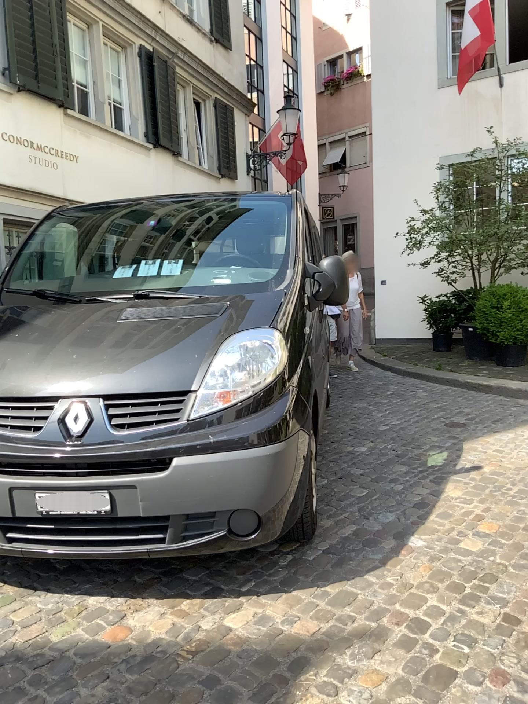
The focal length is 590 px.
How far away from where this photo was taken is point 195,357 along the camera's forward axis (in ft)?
8.96

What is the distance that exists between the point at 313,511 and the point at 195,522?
32.8 inches

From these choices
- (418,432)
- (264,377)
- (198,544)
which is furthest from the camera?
(418,432)

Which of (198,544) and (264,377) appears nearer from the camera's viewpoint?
(198,544)

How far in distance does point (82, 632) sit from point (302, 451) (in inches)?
44.0

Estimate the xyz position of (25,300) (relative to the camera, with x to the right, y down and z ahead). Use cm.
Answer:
(-129, -27, 314)

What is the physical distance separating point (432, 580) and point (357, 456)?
68.1 inches

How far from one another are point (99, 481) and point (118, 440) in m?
0.20

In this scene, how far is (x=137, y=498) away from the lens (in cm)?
231

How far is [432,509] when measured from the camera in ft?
10.9

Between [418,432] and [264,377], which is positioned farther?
[418,432]

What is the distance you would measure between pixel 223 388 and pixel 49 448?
0.75 m

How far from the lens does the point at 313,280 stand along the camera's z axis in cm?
321

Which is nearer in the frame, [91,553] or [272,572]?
[91,553]

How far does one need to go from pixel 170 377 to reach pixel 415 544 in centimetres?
146

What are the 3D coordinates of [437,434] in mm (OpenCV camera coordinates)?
(1391, 684, 4730)

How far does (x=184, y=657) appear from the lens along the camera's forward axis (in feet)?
6.82

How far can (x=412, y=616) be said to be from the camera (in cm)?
228

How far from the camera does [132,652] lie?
213 cm

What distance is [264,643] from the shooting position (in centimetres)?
214

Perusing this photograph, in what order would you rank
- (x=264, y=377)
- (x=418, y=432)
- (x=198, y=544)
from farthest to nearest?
(x=418, y=432)
(x=264, y=377)
(x=198, y=544)

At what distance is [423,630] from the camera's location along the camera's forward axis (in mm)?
2191

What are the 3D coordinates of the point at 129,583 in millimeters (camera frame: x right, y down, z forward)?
(-610, 1047, 2629)
